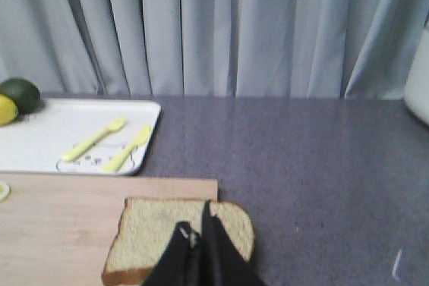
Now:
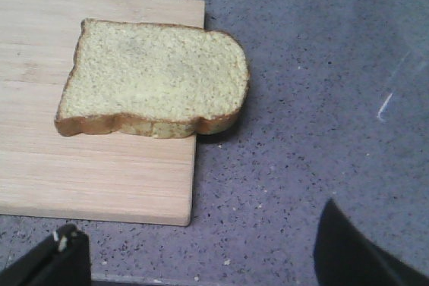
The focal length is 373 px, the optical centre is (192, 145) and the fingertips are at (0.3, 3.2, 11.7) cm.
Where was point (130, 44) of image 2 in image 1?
[161, 214]
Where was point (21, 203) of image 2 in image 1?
out of view
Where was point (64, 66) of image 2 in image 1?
[110, 232]
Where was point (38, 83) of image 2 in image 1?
[88, 246]
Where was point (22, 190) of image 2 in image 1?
out of view
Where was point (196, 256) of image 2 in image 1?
out of view
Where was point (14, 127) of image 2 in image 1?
[68, 280]
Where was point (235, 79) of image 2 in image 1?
[243, 238]
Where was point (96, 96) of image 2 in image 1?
[134, 254]
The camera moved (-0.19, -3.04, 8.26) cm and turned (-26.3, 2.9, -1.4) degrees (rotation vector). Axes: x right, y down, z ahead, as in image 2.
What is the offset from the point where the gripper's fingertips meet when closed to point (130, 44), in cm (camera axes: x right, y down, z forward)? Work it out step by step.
In image 1: (161, 214)
Lens distortion: small
Corrected for the turn = (161, 214) rotated by (26.3, -2.9, 1.4) degrees = (141, 38)
Disparity in x = 141 − 130 = 11 px
Pixels from centre = 141 − 192 = -51 px
Depth = (focal length × move right − pixels from centre × move ahead) ÷ disparity = (373 × (-0.19) − (-51) × 8.26) ÷ 11 = (-70.87 − (-421.26)) ÷ 11 = 350.39 ÷ 11 = 31.9 cm
Right of the camera = (x − centre x) × depth ÷ focal length = (130 − 192) × 31.9 ÷ 373 = -5.3 cm
Down from the camera = (y − centre y) × depth ÷ focal length = (44 − 145) × 31.9 ÷ 373 = -8.6 cm
Offset = (right, down, depth) − fingertips = (-5.3, -8.6, 31.9) − (0.3, 3.2, 11.7) = (-5.6, -11.8, 20.2) cm
Between the fingers? no
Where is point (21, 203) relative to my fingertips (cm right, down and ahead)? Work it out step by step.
In image 1: out of view, so can't triangulate
Estimated depth ≈ 24.7 cm
Right of the camera = (x − centre x) × depth ÷ focal length = (21 − 192) × 24.7 ÷ 373 = -11.3 cm
Down from the camera = (y − centre y) × depth ÷ focal length = (203 − 145) × 24.7 ÷ 373 = 3.8 cm
Offset = (right, down, depth) − fingertips = (-11.3, 3.8, 24.7) − (0.3, 3.2, 11.7) = (-11.6, 0.6, 13.0) cm
Between the fingers? no
